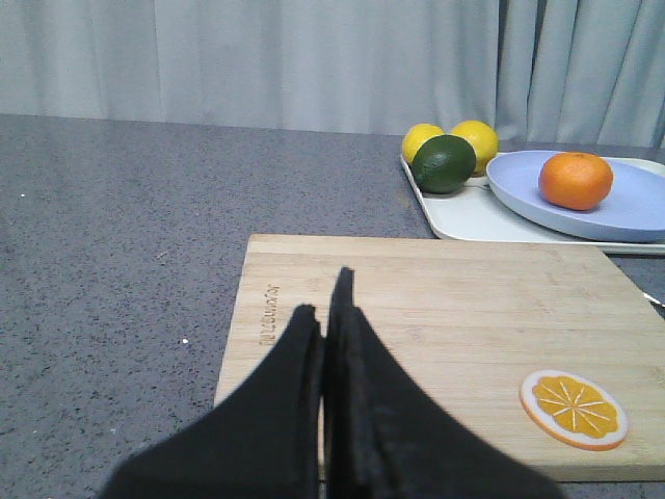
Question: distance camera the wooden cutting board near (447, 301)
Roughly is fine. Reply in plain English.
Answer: I'd say 39 cm.

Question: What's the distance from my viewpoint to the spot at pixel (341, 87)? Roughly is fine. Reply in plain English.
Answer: The depth is 80 cm.

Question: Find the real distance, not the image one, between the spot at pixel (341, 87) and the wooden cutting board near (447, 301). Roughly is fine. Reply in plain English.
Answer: Around 49 cm.

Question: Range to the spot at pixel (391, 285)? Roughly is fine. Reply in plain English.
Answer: About 41 cm from the camera.

